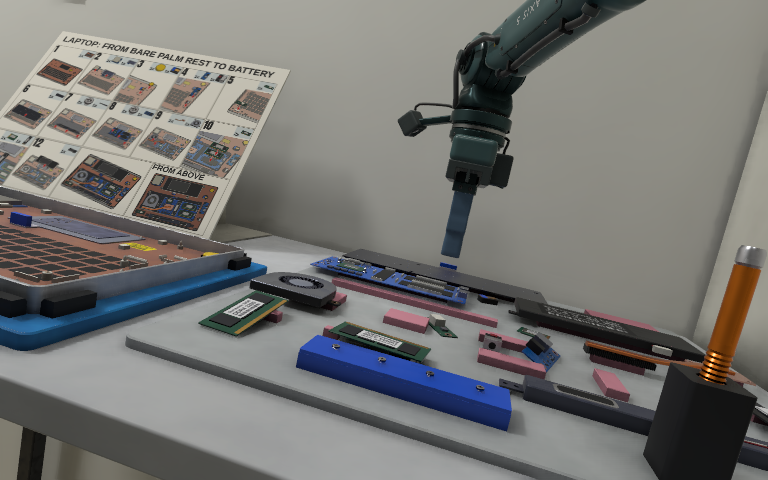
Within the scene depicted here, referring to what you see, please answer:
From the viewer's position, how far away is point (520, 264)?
72.1 centimetres

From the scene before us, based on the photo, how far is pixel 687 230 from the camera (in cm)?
66.7

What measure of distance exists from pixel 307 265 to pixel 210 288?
208mm

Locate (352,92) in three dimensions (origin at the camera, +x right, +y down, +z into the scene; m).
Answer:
(-0.052, -0.245, 0.760)

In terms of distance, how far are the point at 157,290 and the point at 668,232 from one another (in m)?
0.675

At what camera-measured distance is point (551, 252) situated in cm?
71.0

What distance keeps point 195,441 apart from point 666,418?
0.234 meters

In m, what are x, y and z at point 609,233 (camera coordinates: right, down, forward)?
(0.340, -0.010, 0.690)

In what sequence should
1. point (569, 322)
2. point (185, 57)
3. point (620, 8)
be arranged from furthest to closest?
point (185, 57)
point (569, 322)
point (620, 8)

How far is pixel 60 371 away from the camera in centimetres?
23.0

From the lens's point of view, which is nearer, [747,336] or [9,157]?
[747,336]

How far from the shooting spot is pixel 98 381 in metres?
0.228

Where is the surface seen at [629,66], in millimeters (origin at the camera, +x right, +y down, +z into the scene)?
(358, -253, 667)

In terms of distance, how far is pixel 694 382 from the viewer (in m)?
0.224

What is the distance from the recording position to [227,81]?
0.702 m

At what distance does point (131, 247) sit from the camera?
45.5 centimetres

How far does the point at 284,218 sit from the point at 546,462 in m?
0.647

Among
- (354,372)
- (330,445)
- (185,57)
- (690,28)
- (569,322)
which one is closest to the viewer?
(330,445)

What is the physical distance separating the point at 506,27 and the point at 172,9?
65.6 centimetres

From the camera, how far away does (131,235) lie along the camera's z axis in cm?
50.0

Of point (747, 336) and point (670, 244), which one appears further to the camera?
point (670, 244)

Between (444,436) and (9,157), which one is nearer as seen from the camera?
(444,436)

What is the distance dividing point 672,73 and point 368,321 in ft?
1.931
